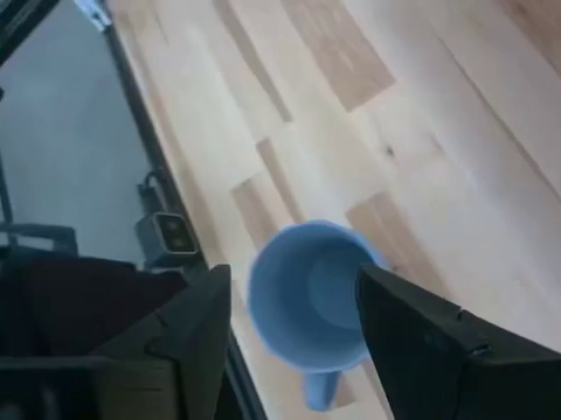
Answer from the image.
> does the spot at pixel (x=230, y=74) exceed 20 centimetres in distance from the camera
Yes.
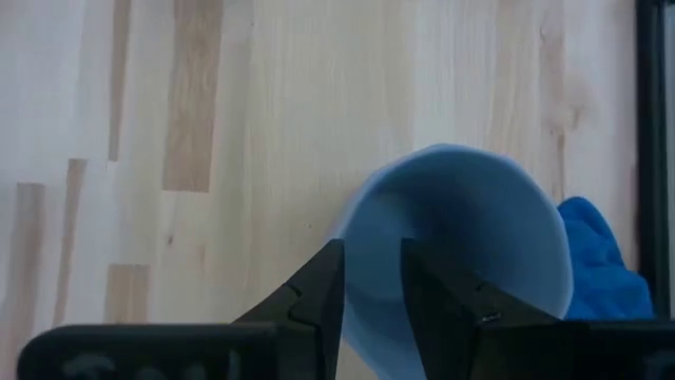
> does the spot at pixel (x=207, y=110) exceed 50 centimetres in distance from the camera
No.
